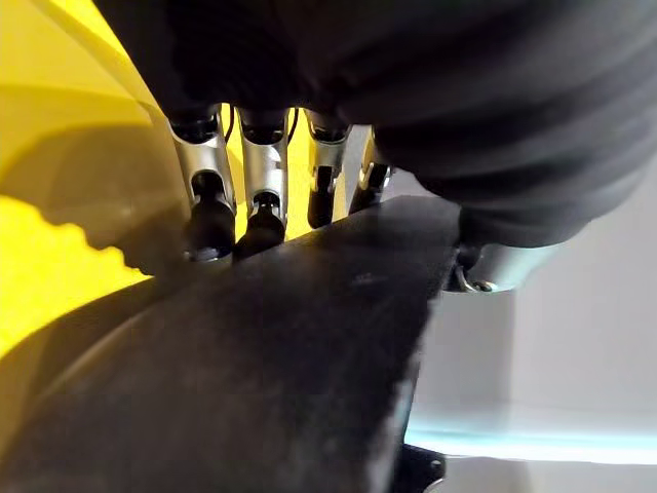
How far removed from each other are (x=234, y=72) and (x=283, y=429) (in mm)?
65

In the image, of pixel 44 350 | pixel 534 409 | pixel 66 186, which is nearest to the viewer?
pixel 44 350

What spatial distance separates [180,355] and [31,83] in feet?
0.389

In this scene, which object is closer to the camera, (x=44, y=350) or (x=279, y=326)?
(x=279, y=326)

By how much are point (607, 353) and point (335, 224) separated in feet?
2.501

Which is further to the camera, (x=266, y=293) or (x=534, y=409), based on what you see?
(x=534, y=409)

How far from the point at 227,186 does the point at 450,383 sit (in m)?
0.680

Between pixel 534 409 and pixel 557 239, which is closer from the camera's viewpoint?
pixel 557 239

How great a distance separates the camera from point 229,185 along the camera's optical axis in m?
0.107

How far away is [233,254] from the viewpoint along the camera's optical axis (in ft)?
0.327

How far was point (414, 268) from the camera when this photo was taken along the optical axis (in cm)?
7.6

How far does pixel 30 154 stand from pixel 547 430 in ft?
2.693

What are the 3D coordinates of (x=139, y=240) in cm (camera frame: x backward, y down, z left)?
(-13.8, -0.7, 8.7)

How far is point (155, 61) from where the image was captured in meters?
0.062

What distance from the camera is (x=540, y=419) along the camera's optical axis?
0.618m

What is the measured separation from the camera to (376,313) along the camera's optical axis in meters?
0.063

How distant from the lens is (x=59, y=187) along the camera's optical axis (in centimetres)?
11.3

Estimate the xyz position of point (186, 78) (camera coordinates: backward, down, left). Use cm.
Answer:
(-6.5, -3.7, 3.1)

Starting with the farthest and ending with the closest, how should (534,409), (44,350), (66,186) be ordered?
(534,409) → (66,186) → (44,350)

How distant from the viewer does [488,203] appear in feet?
0.204

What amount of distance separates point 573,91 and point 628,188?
0.029 metres

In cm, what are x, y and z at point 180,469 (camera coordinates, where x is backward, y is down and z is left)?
(-4.3, 3.0, 2.2)

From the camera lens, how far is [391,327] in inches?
2.34
